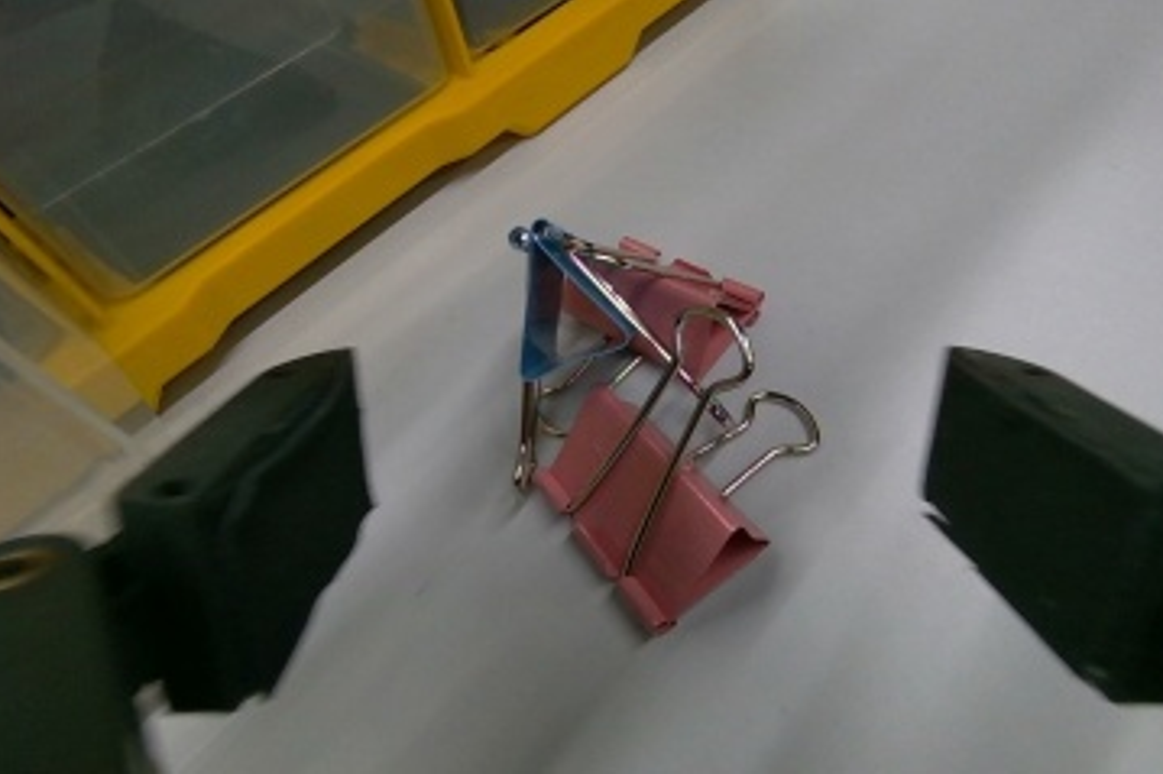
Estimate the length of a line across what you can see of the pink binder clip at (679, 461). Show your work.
Actual span ~ 3.7 cm
Edge pixels: (631, 404), (756, 553)
Apparent span = sqrt((756 - 631)**2 + (553 - 404)**2) = 194 px
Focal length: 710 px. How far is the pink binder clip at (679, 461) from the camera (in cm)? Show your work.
Distance from the camera = focal length * actual span / apparent span = 710 * 3.7 / 194 = 13.5 cm
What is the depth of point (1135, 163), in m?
0.182
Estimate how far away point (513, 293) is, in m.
0.191
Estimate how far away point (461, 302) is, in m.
0.192
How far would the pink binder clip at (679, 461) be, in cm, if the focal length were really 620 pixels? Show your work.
Distance from the camera = focal length * actual span / apparent span = 620 * 3.7 / 194 = 11.8 cm
